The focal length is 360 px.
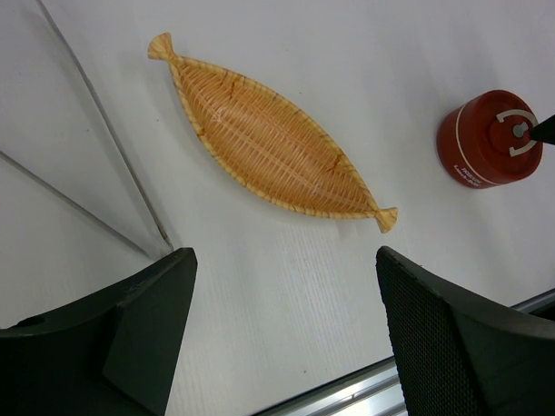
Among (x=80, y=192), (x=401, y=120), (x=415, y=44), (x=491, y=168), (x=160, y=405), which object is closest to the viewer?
(x=160, y=405)

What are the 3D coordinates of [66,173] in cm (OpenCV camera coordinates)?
(-19.4, -3.2, 32.6)

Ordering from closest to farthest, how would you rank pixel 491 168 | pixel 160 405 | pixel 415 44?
pixel 160 405 < pixel 491 168 < pixel 415 44

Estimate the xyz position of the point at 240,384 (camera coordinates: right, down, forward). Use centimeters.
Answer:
(-3.6, 17.1, 34.1)

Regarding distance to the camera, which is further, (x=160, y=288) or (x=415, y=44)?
(x=415, y=44)

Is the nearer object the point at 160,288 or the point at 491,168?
the point at 160,288

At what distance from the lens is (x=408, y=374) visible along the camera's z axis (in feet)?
0.360

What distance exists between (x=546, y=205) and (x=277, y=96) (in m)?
0.437

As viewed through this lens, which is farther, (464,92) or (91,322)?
(464,92)

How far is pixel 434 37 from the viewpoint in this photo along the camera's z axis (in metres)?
0.501

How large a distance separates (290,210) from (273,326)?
0.120 metres

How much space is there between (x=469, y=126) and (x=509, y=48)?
23.9 centimetres

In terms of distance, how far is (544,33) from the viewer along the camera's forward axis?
58.2cm

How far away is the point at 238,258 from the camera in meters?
0.362

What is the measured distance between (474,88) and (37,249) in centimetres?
57.4

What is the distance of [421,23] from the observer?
0.498 m

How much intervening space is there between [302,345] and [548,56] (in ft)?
1.997

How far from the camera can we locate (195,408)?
325mm

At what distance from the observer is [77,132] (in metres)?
0.334

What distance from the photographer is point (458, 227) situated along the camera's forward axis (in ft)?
1.497

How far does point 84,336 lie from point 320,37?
1.472ft

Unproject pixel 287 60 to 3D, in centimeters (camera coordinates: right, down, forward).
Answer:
(1.2, -17.5, 41.9)

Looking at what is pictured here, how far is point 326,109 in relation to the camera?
42.4cm
